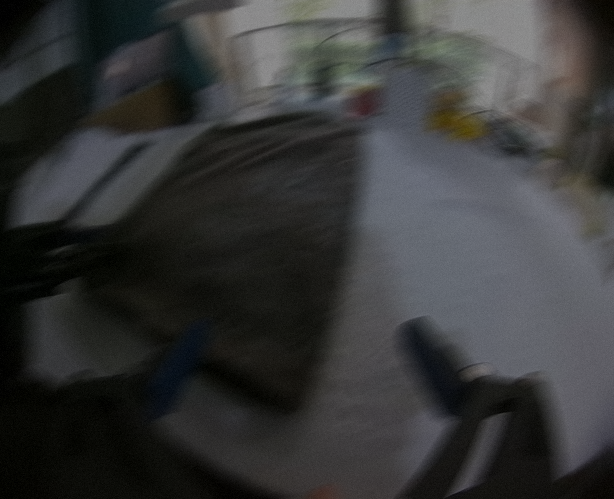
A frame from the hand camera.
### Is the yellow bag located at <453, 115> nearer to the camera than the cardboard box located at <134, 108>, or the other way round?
The yellow bag.

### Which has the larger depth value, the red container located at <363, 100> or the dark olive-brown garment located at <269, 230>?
The red container.

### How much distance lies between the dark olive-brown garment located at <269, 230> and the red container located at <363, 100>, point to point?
Approximately 35.3 centimetres.

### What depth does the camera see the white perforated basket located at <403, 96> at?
Approximately 30.8 centimetres.

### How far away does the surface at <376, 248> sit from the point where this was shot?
Approximately 17.7 centimetres.

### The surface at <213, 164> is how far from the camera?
Approximately 26.4 centimetres.

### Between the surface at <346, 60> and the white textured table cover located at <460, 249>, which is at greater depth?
The surface at <346, 60>.

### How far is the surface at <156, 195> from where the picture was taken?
Approximately 23.5 centimetres.

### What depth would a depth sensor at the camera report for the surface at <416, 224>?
Approximately 19.0 centimetres.

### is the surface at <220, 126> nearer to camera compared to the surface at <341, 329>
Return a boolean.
False

